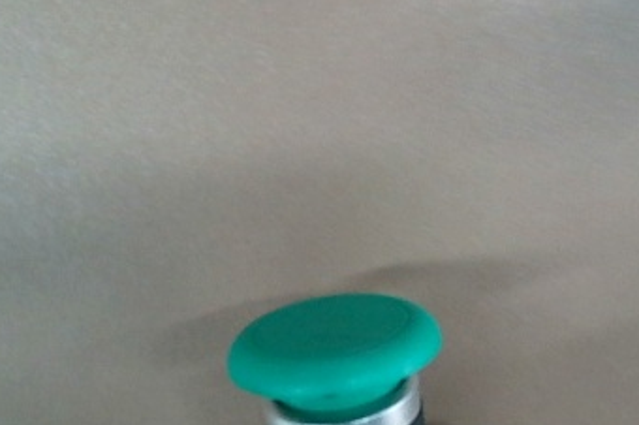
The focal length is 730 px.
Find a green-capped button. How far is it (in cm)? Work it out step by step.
Pixel: (322, 356)
Edge pixels: (228, 357), (433, 357)
Apparent size = 433 − 228 = 205 px
Real size ≈ 4.1 cm
Depth = focal length × real size / apparent size = 730 × 4.1 / 205 = 14.6 cm
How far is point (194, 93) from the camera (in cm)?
15.9
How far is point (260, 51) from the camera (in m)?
0.158
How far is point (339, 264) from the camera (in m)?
0.167
